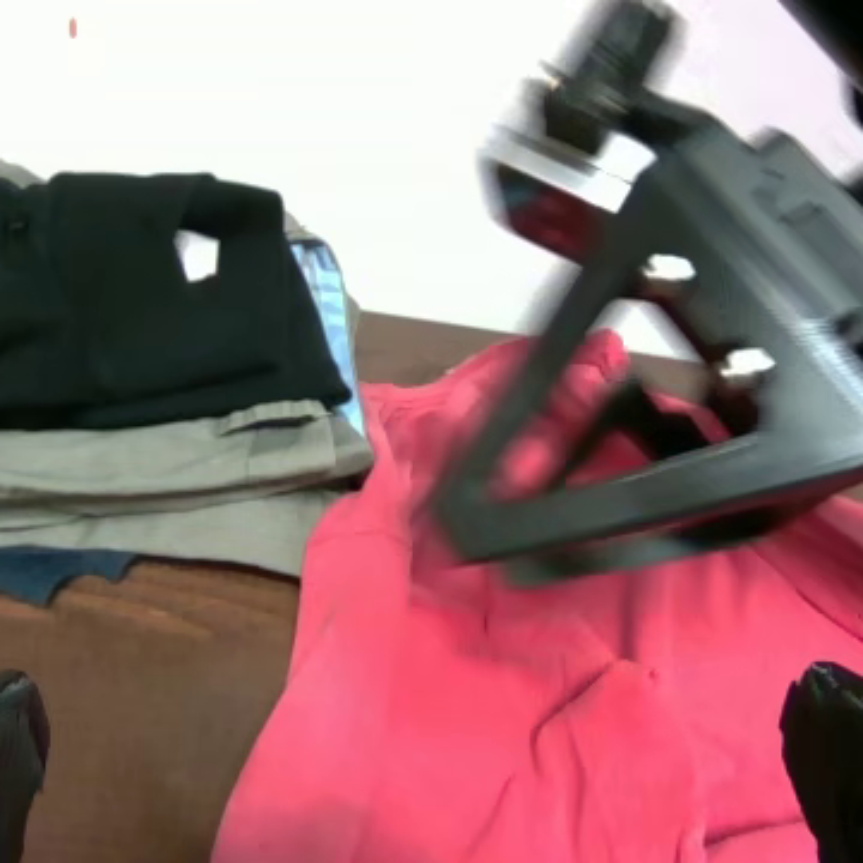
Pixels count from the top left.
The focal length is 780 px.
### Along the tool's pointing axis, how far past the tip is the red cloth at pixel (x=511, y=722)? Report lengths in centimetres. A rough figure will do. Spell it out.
fifteen centimetres

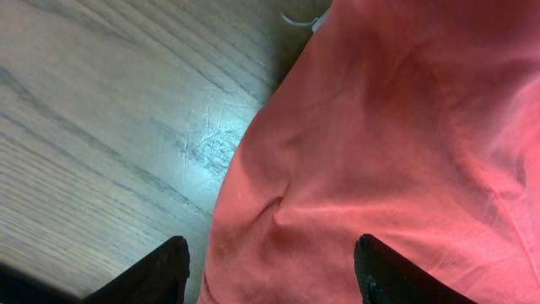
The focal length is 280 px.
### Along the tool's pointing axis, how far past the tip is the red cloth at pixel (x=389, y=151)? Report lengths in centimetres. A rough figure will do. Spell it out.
seven centimetres

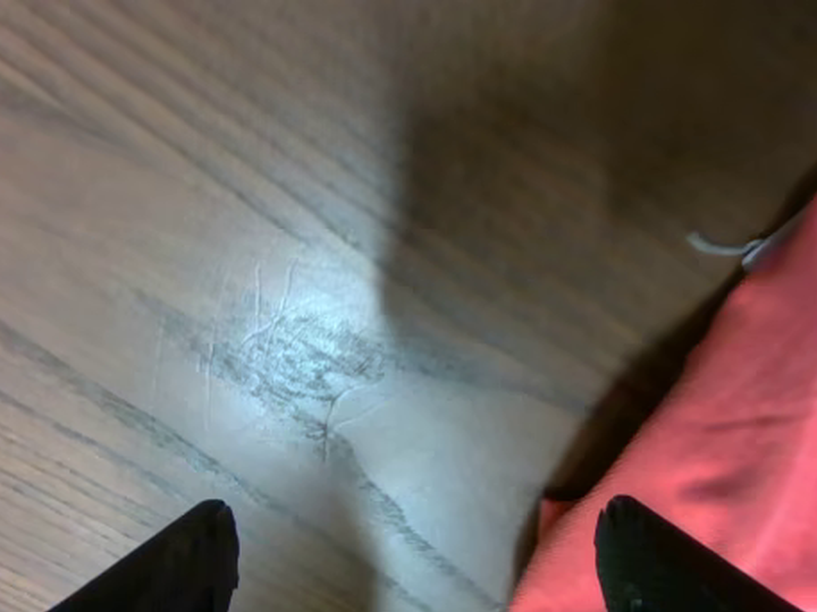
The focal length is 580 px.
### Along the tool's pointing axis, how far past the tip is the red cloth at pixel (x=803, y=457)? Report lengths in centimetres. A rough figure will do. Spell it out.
six centimetres

